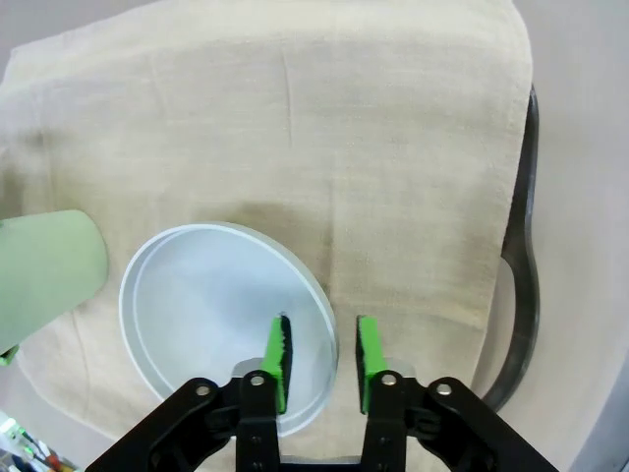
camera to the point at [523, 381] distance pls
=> Roughly 190 millimeters.
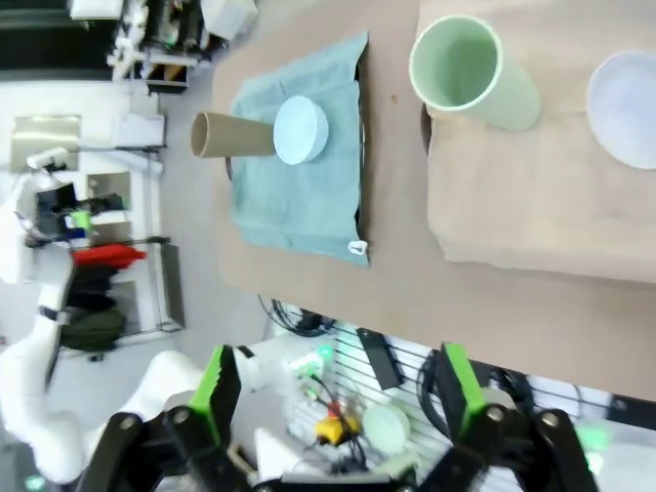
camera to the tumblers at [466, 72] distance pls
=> Roughly 335 millimeters.
